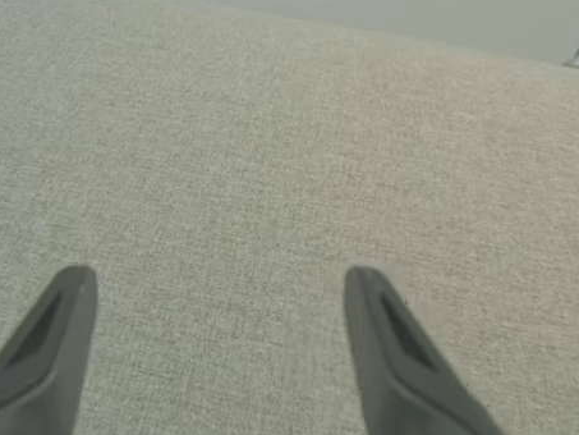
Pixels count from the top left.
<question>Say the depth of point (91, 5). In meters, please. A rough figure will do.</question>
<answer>0.38</answer>
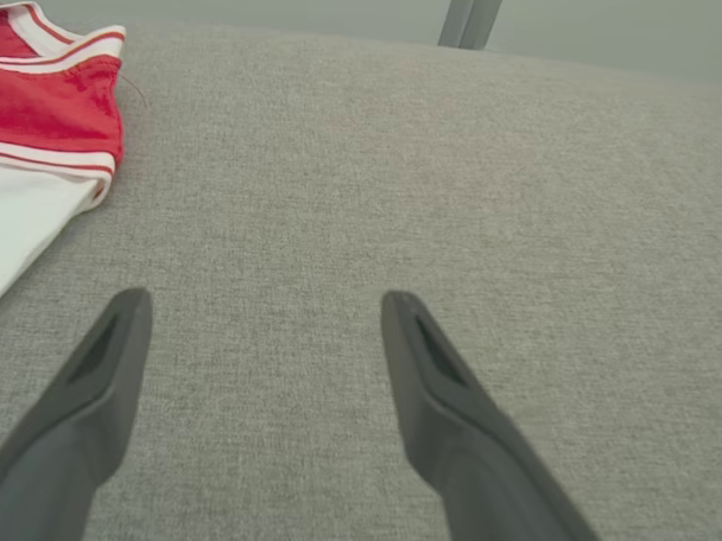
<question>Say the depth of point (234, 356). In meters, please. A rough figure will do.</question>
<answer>0.18</answer>
